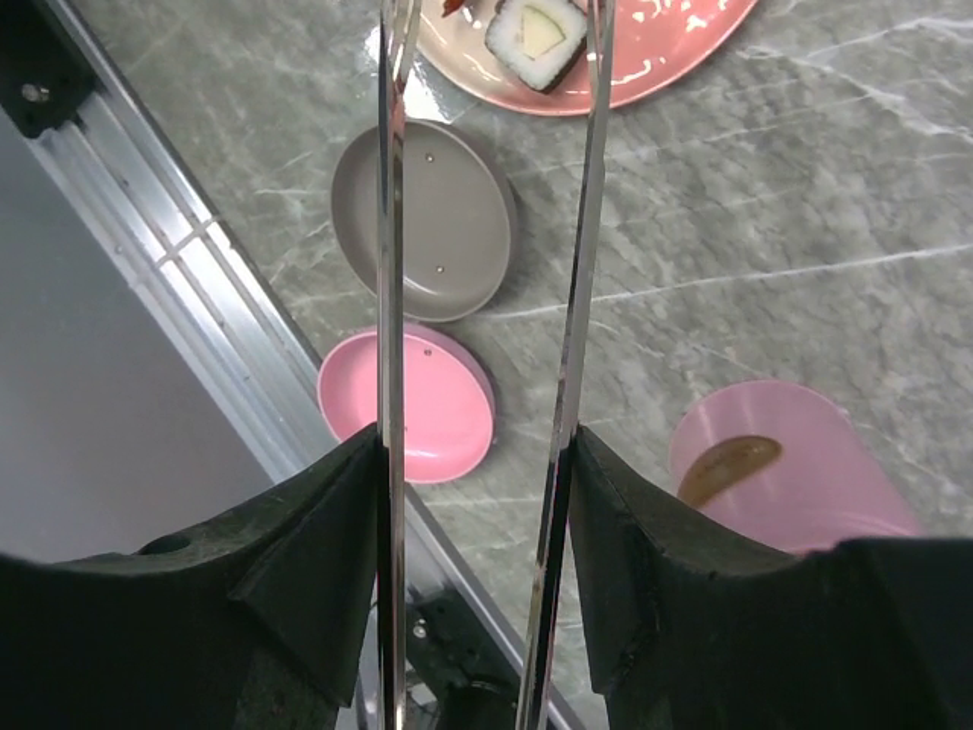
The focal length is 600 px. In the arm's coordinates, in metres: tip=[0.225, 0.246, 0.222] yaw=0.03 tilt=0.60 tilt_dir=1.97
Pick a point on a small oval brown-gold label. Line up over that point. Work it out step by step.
Small oval brown-gold label: at (735, 460)
Spot straight below the gripper: (580, 281)
Gap right in the picture ≈ 0.081 m
Gap up in the picture ≈ -0.060 m
Picture right, in the arm's axes = (cos(yaw), sin(yaw)) = (cos(0.03), sin(0.03)) = (1.000, 0.030)
Picture up, in the arm's axes = (-sin(yaw), cos(yaw)) = (-0.030, 1.000)
Move = gap right × picture right + gap up × picture up = 0.081 × (1.000, 0.030) + (-0.060) × (-0.030, 1.000) = (0.083, -0.058) m
Goal = tip + move = (0.225, 0.246) + (0.083, -0.058) = (0.308, 0.188) m
Distance to move = √(0.083² + (-0.058)²) = 0.101 m
Lined up to begin with (within 0.02 m)? 0.101 ≥ 0.02, so no
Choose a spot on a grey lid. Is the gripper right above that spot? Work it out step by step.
Grey lid: at (461, 213)
Spot straight below the gripper: (580, 281)
Gap right in the picture ≈ -0.068 m
Gap up in the picture ≈ 0.038 m
Picture right, in the arm's axes = (cos(yaw), sin(yaw)) = (cos(0.03), sin(0.03)) = (1.000, 0.030)
Picture up, in the arm's axes = (-sin(yaw), cos(yaw)) = (-0.030, 1.000)
Move = gap right × picture right + gap up × picture up = -0.068 × (1.000, 0.030) + 0.038 × (-0.030, 1.000) = (-0.069, 0.036) m
Goal = tip + move = (0.225, 0.246) + (-0.069, 0.036) = (0.156, 0.282) m
Distance to move = √((-0.069)² + 0.036²) = 0.078 m
Lined up (within 0.02 m)? 0.078 ≥ 0.02, so no
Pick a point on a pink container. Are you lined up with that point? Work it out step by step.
Pink container: at (768, 460)
Spot straight below the gripper: (580, 281)
Gap right in the picture ≈ 0.093 m
Gap up in the picture ≈ -0.056 m
Picture right, in the arm's axes = (cos(yaw), sin(yaw)) = (cos(0.03), sin(0.03)) = (1.000, 0.030)
Picture up, in the arm's axes = (-sin(yaw), cos(yaw)) = (-0.030, 1.000)
Move = gap right × picture right + gap up × picture up = 0.093 × (1.000, 0.030) + (-0.056) × (-0.030, 1.000) = (0.095, -0.053) m
Goal = tip + move = (0.225, 0.246) + (0.095, -0.053) = (0.320, 0.193) m
Distance to move = √(0.095² + (-0.053)²) = 0.109 m
Lined up (within 0.02 m)? 0.109 ≥ 0.02, so no
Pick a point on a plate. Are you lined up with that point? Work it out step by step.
Plate: at (663, 37)
Spot straight below the gripper: (580, 281)
Gap right in the picture ≈ 0.037 m
Gap up in the picture ≈ 0.124 m
Picture right, in the arm's axes = (cos(yaw), sin(yaw)) = (cos(0.03), sin(0.03)) = (1.000, 0.030)
Picture up, in the arm's axes = (-sin(yaw), cos(yaw)) = (-0.030, 1.000)
Move = gap right × picture right + gap up × picture up = 0.037 × (1.000, 0.030) + 0.124 × (-0.030, 1.000) = (0.033, 0.125) m
Goal = tip + move = (0.225, 0.246) + (0.033, 0.125) = (0.258, 0.371) m
Distance to move = √(0.033² + 0.125²) = 0.129 m
Lined up (within 0.02 m)? 0.129 ≥ 0.02, so no
